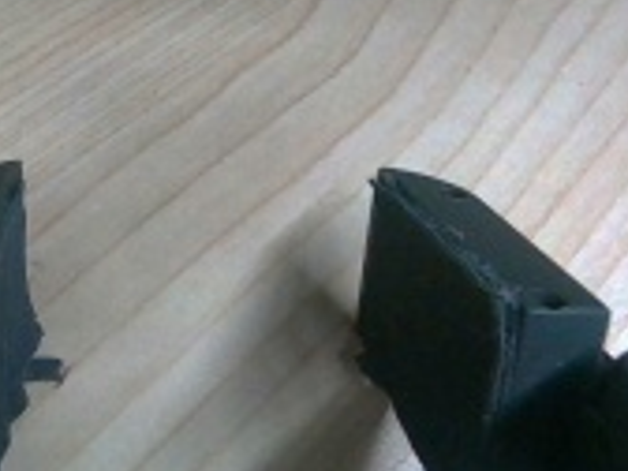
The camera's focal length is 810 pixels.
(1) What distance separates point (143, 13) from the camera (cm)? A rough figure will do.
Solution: 13 centimeters
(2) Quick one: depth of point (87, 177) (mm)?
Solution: 114 millimeters
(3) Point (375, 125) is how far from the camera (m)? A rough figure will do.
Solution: 0.13 meters
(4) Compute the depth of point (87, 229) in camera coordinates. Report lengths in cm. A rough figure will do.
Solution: 11 centimeters
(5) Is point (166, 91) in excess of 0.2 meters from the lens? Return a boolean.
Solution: false
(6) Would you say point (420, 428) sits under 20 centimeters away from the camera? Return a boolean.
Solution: true
